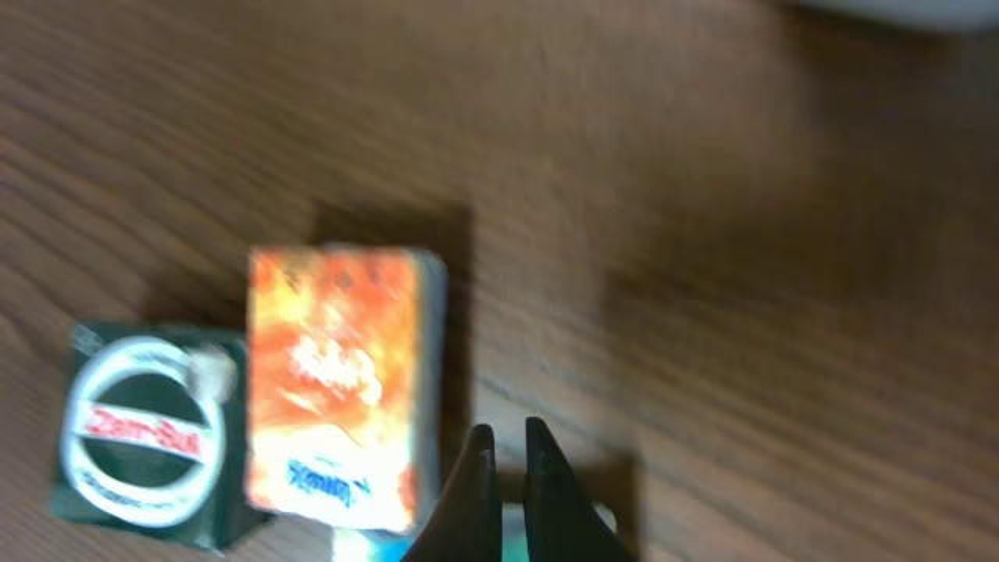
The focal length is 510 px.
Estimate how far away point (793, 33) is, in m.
0.143
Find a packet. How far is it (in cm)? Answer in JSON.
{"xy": [345, 302], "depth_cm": 13.5}
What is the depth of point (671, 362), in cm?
14.5
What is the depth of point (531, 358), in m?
0.153
